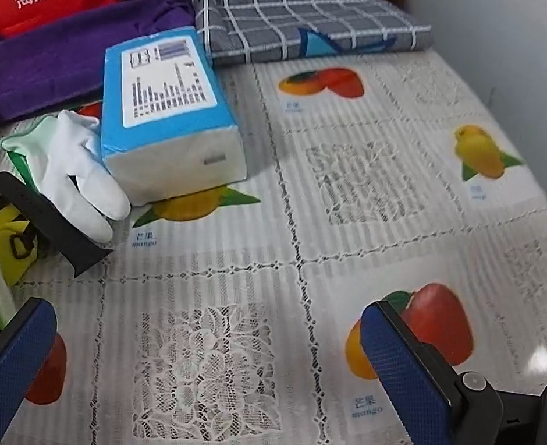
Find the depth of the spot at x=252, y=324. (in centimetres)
About 19.8 cm
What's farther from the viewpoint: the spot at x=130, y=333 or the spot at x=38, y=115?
The spot at x=38, y=115
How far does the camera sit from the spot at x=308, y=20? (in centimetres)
About 36.5 cm
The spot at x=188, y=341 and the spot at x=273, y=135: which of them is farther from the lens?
The spot at x=273, y=135
